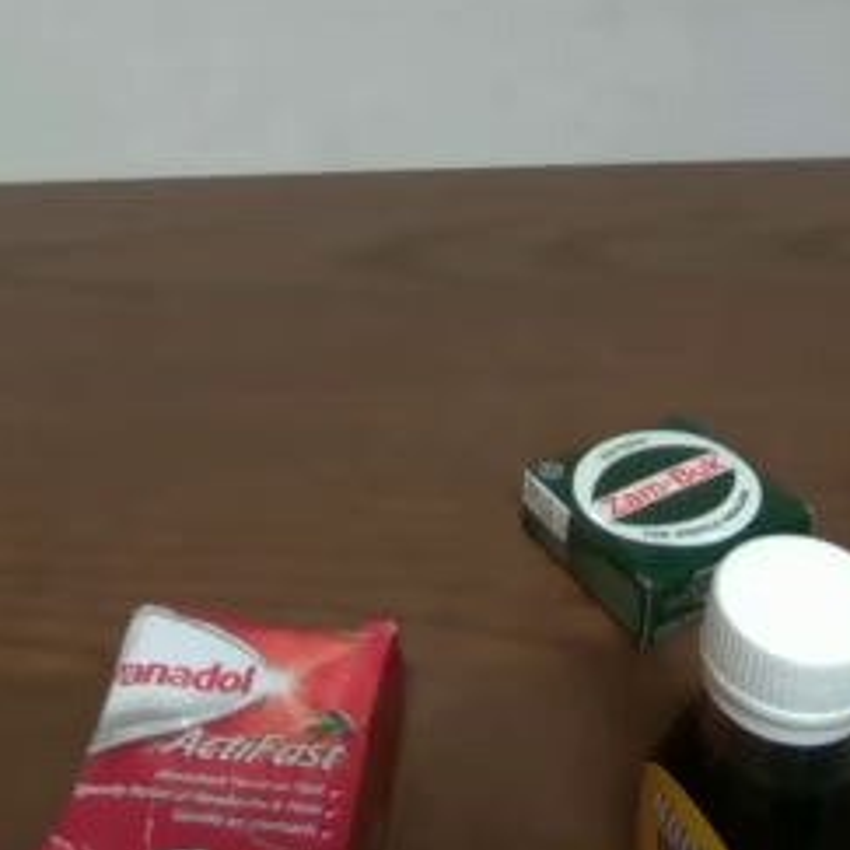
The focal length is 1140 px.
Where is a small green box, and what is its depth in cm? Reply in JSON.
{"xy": [648, 519], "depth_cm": 33.4}
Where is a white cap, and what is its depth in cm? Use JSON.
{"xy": [799, 627], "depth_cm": 18.0}
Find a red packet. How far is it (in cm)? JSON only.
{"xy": [218, 788], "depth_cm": 24.5}
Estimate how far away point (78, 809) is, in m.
0.242
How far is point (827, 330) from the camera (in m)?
0.469
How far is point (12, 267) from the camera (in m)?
0.551
